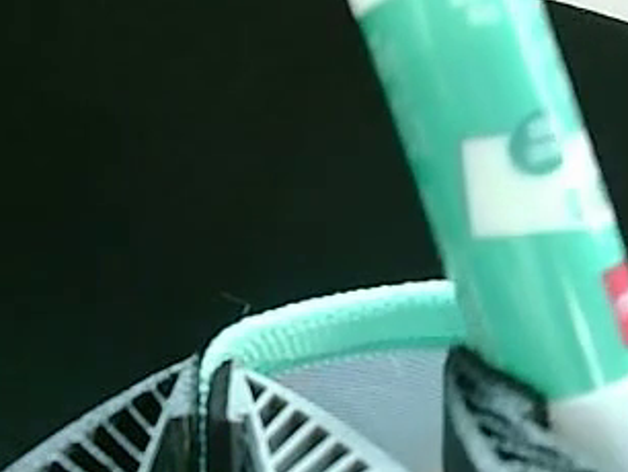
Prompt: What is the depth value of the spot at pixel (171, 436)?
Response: The camera is 12.3 cm from the spot at pixel (171, 436).

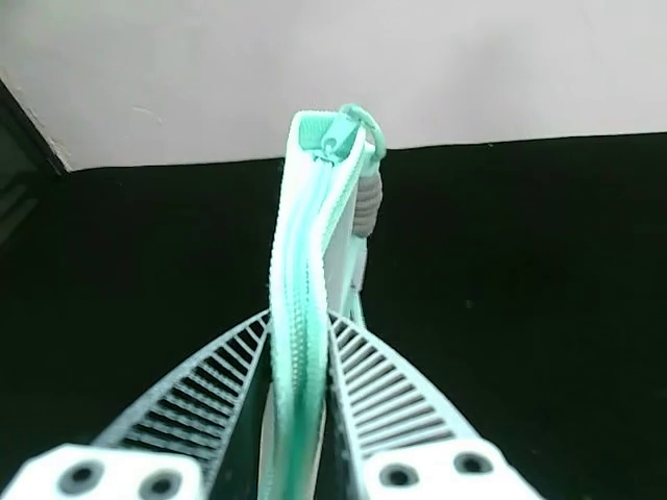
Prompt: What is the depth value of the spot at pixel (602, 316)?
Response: The camera is 35.6 cm from the spot at pixel (602, 316).

